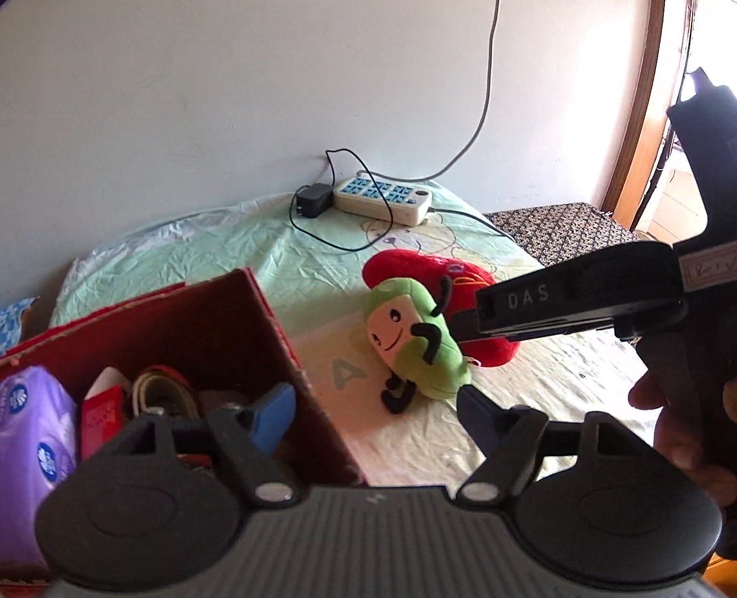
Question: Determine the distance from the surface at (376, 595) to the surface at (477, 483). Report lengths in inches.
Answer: Around 1.4 inches.

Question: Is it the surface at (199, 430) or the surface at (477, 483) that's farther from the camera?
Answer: The surface at (199, 430).

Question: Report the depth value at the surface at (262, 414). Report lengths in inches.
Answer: Around 4.3 inches.

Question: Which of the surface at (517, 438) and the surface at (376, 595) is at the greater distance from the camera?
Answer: The surface at (517, 438).

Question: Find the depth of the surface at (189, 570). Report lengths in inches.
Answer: Around 1.3 inches.

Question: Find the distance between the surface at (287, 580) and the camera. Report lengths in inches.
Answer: Around 1.4 inches.

